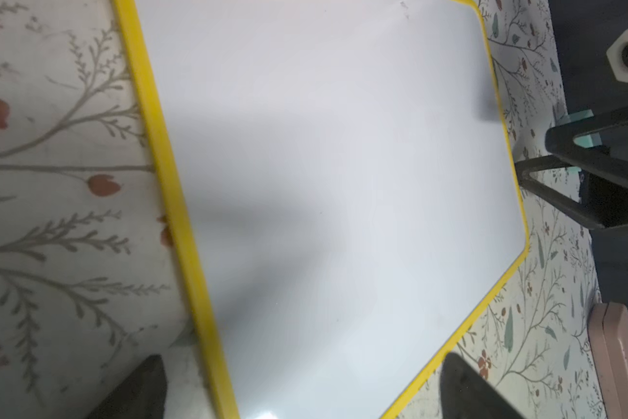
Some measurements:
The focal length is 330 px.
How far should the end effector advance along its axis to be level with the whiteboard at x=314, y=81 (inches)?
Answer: 3.6 in.
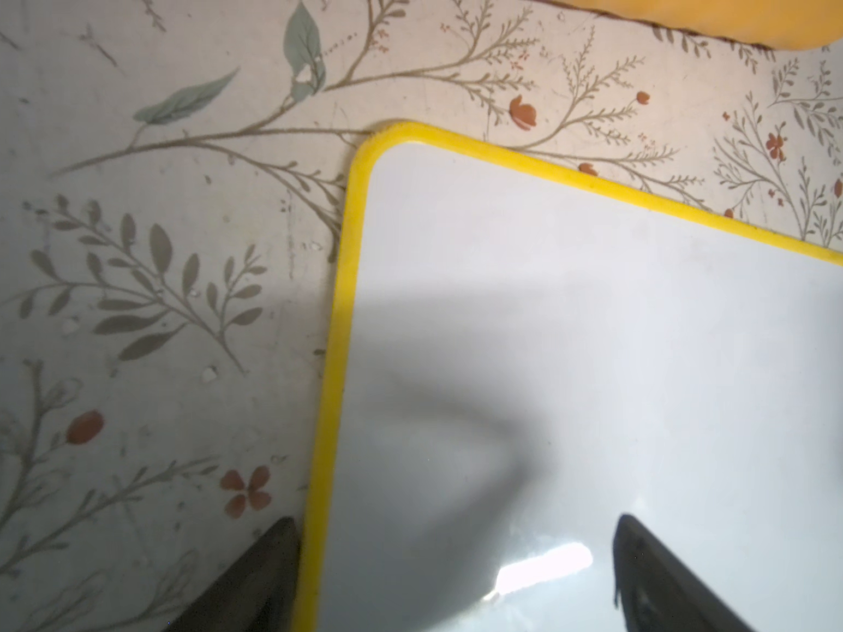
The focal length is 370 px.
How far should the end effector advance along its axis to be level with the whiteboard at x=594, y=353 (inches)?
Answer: 1.9 in.
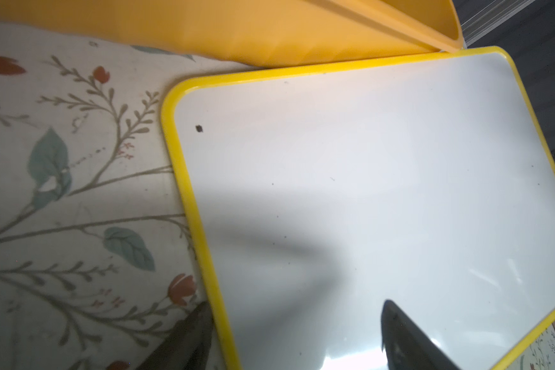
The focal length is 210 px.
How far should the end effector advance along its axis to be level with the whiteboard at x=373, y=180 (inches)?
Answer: 2.2 in.
